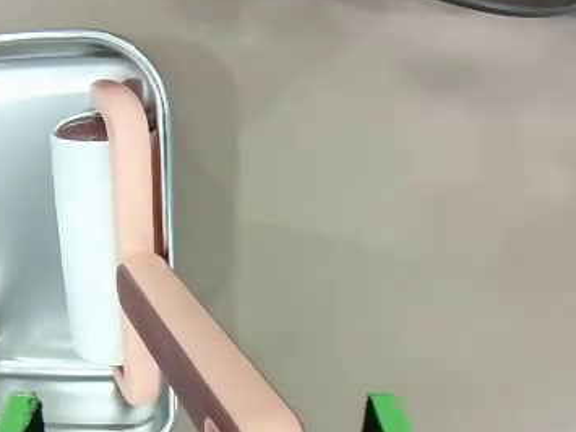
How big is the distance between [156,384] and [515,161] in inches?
7.82

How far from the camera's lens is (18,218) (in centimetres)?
25.6

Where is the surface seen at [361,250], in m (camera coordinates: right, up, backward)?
(0.036, -0.017, -0.285)

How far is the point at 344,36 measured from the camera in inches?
9.73

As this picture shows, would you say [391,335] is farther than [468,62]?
Yes

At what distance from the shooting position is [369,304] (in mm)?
296

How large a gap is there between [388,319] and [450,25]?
0.149 m

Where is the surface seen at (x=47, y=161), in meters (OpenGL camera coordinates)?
(-0.107, 0.026, -0.249)

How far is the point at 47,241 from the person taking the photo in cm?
26.2

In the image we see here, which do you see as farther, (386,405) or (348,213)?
(348,213)

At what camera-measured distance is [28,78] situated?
0.234 meters

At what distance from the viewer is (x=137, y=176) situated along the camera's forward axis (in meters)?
0.201

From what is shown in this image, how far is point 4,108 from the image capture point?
0.778 ft

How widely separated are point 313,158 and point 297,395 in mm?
132

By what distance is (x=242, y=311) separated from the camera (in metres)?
0.289

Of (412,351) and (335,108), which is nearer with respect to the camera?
(335,108)

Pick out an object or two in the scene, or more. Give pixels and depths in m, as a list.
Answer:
- pink handle (198,369): 0.147 m

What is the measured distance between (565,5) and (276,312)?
198 millimetres
